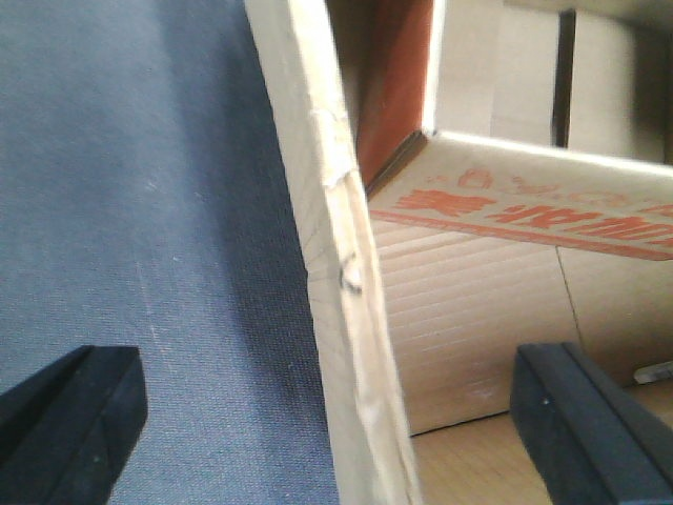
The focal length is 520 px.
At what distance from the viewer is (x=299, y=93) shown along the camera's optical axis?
0.400 ft

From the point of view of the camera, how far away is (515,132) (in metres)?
0.300

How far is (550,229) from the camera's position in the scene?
0.252 meters

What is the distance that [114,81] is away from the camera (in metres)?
0.294

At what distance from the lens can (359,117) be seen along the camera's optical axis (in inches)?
11.11

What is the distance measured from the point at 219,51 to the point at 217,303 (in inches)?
5.66

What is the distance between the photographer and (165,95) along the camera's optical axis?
0.295 m

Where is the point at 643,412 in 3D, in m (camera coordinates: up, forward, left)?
(-0.028, 0.082, -0.049)

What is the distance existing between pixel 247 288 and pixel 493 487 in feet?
0.494

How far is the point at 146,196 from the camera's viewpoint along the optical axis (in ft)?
0.942

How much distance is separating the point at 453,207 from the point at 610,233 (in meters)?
0.077

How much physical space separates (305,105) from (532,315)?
0.738 feet

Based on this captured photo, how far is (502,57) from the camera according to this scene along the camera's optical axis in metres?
0.303

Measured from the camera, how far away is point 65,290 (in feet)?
0.914

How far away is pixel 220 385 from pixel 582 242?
0.205 meters

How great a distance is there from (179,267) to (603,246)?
22.7cm

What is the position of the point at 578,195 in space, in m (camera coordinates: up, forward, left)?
(0.012, 0.184, -0.089)

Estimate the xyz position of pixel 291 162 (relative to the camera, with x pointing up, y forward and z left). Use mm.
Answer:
(20, 155, 10)
